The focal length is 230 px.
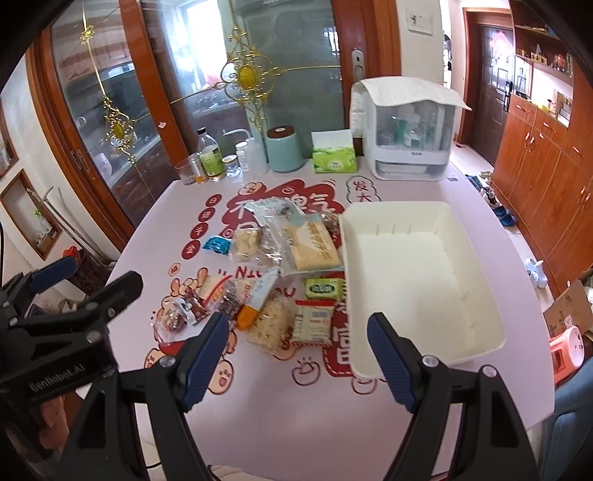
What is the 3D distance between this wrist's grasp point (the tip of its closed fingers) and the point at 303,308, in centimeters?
25.3

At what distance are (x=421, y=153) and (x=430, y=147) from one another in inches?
1.60

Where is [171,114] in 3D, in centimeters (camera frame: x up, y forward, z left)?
(50.1, 60.5, 45.0)

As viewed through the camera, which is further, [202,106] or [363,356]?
[202,106]

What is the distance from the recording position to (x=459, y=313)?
1.072 ft

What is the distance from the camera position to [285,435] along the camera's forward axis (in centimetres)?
25.5

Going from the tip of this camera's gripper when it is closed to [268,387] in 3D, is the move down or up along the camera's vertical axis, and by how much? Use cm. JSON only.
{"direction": "down", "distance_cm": 17.2}

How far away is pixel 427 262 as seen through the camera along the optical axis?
1.329 feet

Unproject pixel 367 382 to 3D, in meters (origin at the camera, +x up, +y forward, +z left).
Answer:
(-0.194, 0.292, -0.106)

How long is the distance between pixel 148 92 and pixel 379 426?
3.550 ft

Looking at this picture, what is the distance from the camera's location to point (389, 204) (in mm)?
411

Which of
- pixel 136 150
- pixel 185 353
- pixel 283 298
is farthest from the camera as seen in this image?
pixel 136 150

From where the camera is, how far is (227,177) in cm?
73.8

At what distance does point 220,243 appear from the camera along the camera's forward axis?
0.50 meters

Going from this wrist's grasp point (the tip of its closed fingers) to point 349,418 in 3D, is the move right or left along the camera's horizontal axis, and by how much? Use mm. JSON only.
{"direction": "right", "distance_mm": 75}

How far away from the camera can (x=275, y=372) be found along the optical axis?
324mm

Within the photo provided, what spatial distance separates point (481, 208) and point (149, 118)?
3.967 feet

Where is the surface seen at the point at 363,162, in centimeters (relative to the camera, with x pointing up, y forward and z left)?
(30.1, 67.6, -21.6)

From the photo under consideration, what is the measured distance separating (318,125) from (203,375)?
78.2 cm

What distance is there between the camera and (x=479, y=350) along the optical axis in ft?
0.86

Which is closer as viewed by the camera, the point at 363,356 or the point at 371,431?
the point at 371,431

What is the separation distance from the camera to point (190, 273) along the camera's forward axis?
48.2 centimetres

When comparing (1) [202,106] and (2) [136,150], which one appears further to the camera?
(2) [136,150]

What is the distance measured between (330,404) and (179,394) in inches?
11.47

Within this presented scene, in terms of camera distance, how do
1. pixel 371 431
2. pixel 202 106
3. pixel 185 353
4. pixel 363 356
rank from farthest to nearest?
1. pixel 202 106
2. pixel 363 356
3. pixel 371 431
4. pixel 185 353

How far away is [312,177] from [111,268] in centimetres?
155.6

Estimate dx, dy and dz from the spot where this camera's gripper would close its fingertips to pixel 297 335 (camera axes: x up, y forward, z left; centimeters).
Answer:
(-9.3, 21.7, 0.1)
